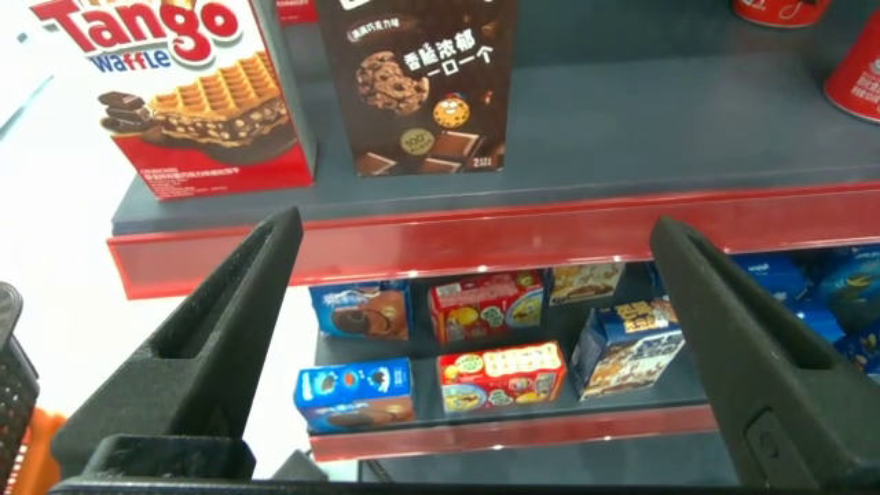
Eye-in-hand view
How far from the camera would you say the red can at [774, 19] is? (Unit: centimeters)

That's 32.0 centimeters.

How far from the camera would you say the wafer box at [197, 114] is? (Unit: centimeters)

That's 21.0 centimeters.

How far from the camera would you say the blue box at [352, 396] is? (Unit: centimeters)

That's 47.0 centimeters.

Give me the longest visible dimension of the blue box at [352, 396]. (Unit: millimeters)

Around 124 millimeters, longest side.

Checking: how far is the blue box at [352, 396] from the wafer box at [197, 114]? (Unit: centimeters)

Straight line: 33.8 centimeters.

